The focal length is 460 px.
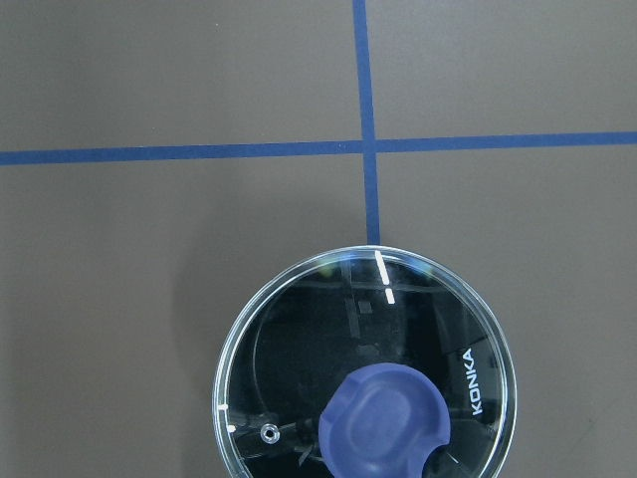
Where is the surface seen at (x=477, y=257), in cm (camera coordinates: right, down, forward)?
(12.4, 1.3, 36.2)

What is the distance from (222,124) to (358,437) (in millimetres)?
243

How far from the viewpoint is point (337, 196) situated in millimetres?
356

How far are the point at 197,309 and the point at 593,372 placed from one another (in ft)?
1.030

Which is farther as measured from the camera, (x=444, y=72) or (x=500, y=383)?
(x=444, y=72)

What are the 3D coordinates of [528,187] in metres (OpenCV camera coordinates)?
(0.166, -0.042, 0.365)

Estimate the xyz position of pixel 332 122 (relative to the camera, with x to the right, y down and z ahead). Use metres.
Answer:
(0.011, -0.091, 0.357)

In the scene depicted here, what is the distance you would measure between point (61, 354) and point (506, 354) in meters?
0.311

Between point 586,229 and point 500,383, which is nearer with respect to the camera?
point 500,383

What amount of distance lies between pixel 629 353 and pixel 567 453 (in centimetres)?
9.4

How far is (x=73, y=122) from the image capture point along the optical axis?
1.135 ft

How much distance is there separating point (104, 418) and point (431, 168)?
31.2 cm

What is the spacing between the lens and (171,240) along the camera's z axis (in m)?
0.349

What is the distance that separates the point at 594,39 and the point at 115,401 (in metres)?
0.469

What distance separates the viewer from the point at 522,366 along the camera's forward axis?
0.361m

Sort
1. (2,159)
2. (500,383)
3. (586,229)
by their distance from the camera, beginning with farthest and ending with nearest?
(586,229), (2,159), (500,383)

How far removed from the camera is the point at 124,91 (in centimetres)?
34.9

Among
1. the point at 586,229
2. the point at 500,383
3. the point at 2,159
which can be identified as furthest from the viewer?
the point at 586,229

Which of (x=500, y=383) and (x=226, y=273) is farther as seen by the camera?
(x=226, y=273)

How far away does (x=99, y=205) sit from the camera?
1.135ft

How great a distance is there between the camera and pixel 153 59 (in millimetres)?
350

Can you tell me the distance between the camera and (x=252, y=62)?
354 millimetres

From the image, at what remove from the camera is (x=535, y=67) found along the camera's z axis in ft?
1.204
